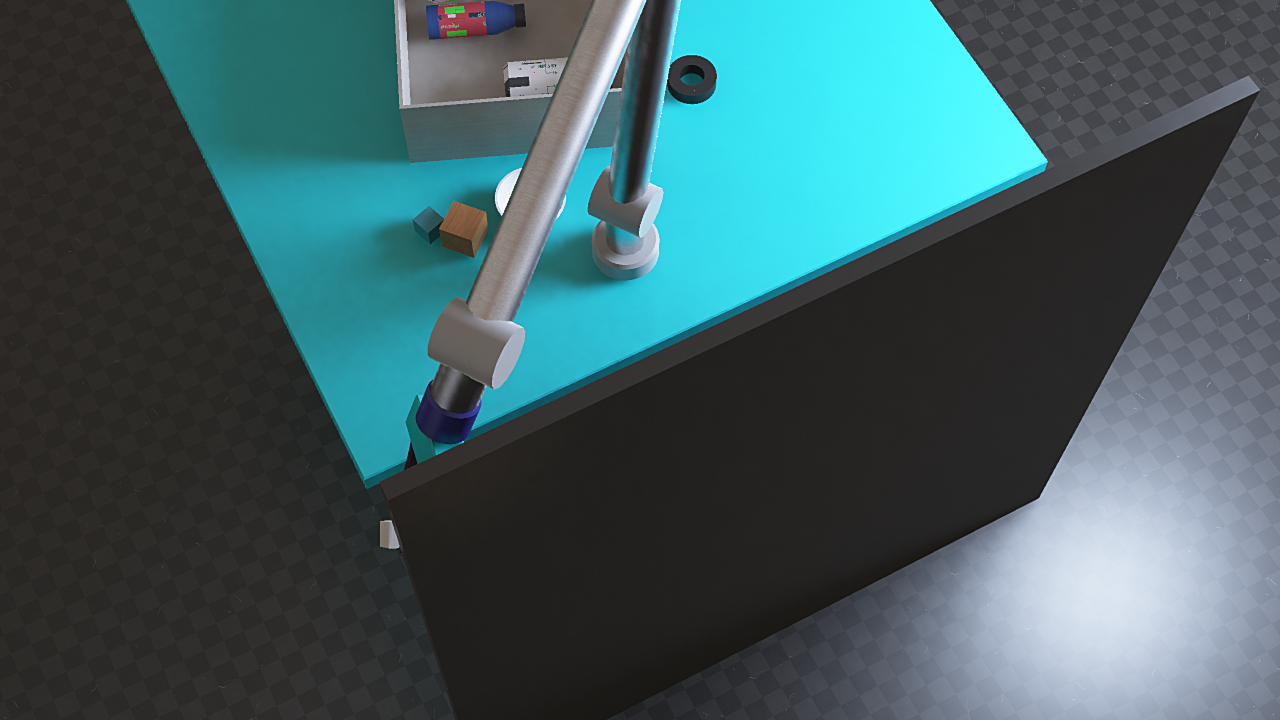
Prompt: So how far is the spot at x=710, y=65 from the block seen at x=428, y=224 (cm)? No need to be exact. Say it as you would aloud.
Response: forty-two centimetres

Prompt: Estimate the camera's range to the block seen at x=428, y=224. Measure in cm. No need to be exact. Say it as you would aloud.
Response: two hundred twenty centimetres

Prompt: How far from the spot at x=459, y=73 is the bottle seen at x=473, y=19 (cm)? No need to be exact. Say it as you would aloud.
Response: seven centimetres

Prompt: Distance of the spot at x=542, y=5 from the lens (cm)? No need to be exact. Say it as you would aloud.
Response: two hundred thirty-eight centimetres

